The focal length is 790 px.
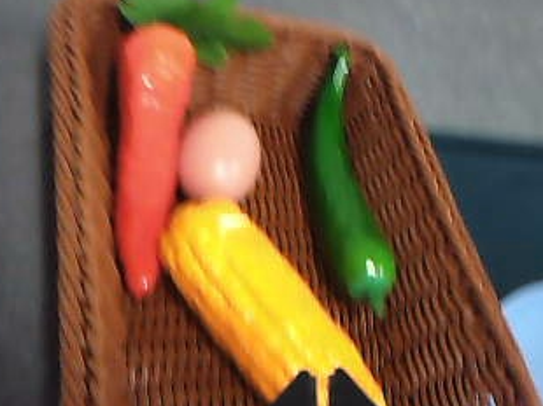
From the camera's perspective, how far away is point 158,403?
0.342m

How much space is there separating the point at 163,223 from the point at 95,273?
69 millimetres

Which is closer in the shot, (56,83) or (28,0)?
(56,83)

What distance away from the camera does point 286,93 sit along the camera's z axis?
483 mm

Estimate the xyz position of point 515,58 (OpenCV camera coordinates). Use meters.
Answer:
(0.204, -0.121, 0.655)

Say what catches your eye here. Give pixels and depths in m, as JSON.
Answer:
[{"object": "brown wicker basket", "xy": [451, 359], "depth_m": 0.373}, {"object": "green pepper", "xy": [345, 209], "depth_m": 0.413}, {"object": "red-orange carrot", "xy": [149, 151], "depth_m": 0.383}, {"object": "corn", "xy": [254, 298], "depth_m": 0.336}]

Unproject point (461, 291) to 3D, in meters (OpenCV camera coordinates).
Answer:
(0.092, 0.043, 0.382)

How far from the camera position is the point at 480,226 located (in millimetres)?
500

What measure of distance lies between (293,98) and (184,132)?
100 millimetres

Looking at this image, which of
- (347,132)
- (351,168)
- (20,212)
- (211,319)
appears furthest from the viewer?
(347,132)

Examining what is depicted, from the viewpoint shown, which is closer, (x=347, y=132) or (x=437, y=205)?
(x=437, y=205)

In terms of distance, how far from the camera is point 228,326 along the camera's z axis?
1.107ft

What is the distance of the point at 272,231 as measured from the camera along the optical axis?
42.4 centimetres

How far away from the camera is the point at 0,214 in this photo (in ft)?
1.281

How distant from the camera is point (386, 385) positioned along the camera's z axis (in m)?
0.388

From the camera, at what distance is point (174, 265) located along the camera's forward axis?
1.148 ft

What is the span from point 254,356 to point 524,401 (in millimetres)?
120

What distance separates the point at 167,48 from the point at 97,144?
6.2 centimetres
